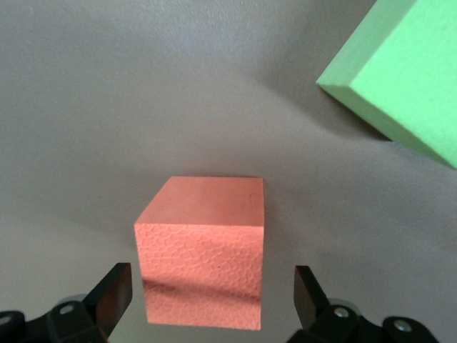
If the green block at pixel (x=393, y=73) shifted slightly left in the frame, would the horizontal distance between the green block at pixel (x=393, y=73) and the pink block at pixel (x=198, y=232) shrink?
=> Yes.
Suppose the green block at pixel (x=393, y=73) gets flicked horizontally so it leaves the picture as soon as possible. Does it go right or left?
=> Right.
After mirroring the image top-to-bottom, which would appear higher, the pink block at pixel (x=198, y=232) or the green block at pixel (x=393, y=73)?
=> The pink block.
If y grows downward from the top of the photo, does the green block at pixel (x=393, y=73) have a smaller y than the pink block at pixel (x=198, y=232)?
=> Yes.
